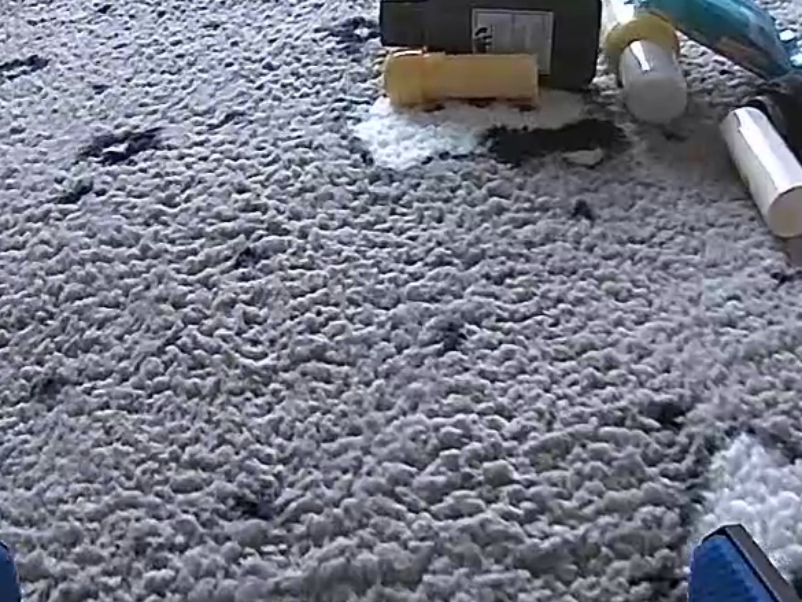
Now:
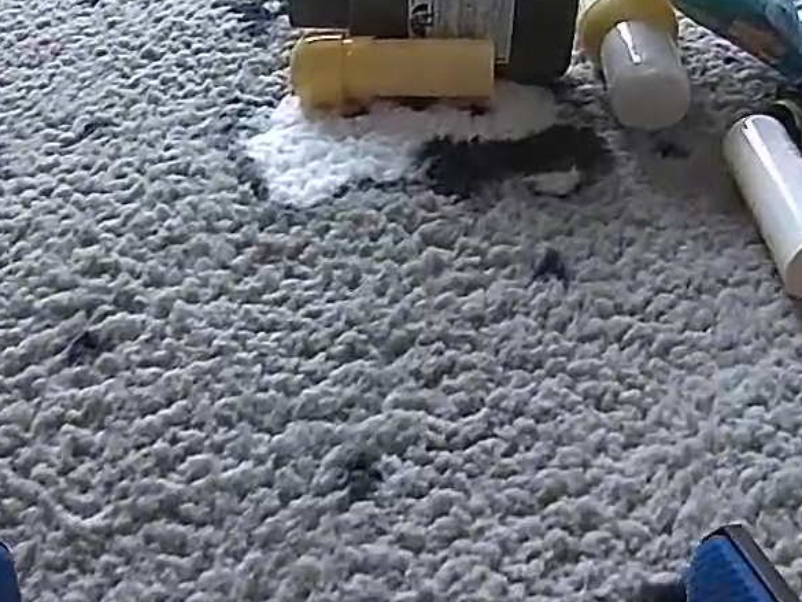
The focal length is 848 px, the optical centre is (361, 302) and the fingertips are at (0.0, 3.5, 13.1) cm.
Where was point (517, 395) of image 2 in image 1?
[559, 290]
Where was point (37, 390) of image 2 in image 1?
[214, 283]
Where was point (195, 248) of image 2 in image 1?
[323, 195]
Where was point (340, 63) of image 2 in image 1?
[421, 73]
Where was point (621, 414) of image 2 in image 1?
[633, 303]
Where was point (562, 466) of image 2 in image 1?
[592, 332]
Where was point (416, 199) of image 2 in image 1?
[482, 166]
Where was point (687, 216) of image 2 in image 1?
[684, 181]
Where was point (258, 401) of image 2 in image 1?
[376, 289]
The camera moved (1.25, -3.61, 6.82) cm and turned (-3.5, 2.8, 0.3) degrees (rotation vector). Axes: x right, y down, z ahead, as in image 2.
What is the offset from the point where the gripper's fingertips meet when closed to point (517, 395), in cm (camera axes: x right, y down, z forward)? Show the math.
Match in image 1: (559, 290)
Lens distortion: small
With the camera's turn undone = (559, 290) rotated by (3.5, -2.8, -0.3) degrees = (516, 238)
Parallax in y = 238 - 395 = -157 px
Pixels from centre = 238 - 302 = -64 px
Depth = (focal length * move down - pixels from centre * move ahead) / parallax = (848 * (-3.61) - (-64) * 6.82) / (-157) = (-3061.28 - (-436.48)) / (-157) = -2624.8 / (-157) = 16.7 cm
Right of the camera = (x - centre x) * depth / focal length = (517 - 361) * 16.7 / 848 = 3.1 cm
Down from the camera = (y - centre y) * depth / focal length = (395 - 302) * 16.7 / 848 = 1.8 cm
From the fingertips = (right, down, depth) - fingertips = (3.1, 1.8, 16.7) - (0.0, 3.5, 13.1) = (3.1, -1.7, 3.6) cm
Between the fingers? no
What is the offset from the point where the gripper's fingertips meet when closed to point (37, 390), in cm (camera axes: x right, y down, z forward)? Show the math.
Match in image 1: (214, 283)
Lens distortion: significant, but it mostly cancels in the depth
With the camera's turn undone = (214, 283) rotated by (3.5, -2.8, -0.3) degrees = (170, 231)
Parallax in y = 231 - 390 = -159 px
Pixels from centre = 231 - 302 = -71 px
Depth = (focal length * move down - pixels from centre * move ahead) / parallax = (848 * (-3.61) - (-71) * 6.82) / (-159) = (-3061.28 - (-484.22)) / (-159) = -2577.06 / (-159) = 16.2 cm
Right of the camera ≈ -6.5 cm
Down from the camera ≈ 1.8 cm
From the fingertips = (right, down, depth) - fingertips = (-6.5, 1.8, 16.2) - (0.0, 3.5, 13.1) = (-6.5, -1.7, 3.1) cm
Between the fingers? no
